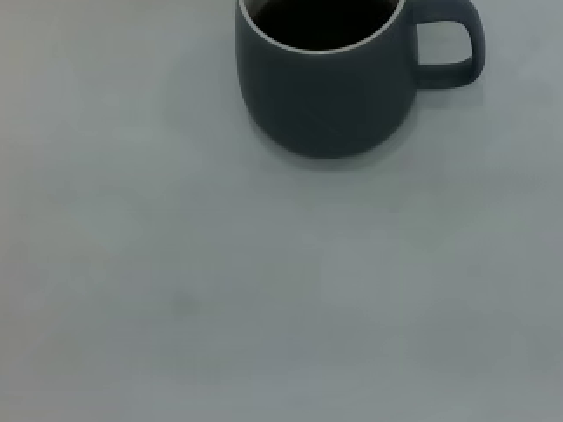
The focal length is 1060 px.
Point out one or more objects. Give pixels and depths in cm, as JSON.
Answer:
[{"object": "cup", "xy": [319, 98], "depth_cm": 52.0}]

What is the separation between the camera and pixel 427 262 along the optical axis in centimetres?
54.9

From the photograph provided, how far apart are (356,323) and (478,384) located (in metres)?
0.068

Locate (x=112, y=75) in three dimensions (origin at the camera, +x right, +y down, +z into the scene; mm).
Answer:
(-97, -78, 622)

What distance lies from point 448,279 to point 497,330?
3.7 cm

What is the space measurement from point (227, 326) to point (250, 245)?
4.8cm

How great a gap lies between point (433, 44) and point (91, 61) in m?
0.199

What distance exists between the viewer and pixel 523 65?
61.1cm

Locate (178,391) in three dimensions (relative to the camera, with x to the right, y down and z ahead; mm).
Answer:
(-50, 89, 520)

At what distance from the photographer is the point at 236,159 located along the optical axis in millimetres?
588

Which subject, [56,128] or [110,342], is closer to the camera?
[110,342]

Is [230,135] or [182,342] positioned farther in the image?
[230,135]

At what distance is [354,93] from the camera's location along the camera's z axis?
0.526 m

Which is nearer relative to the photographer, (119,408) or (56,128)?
(119,408)

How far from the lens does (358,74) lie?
514 mm

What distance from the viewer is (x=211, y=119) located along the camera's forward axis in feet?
1.977

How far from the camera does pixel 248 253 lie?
55.7cm

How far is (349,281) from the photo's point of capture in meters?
0.546
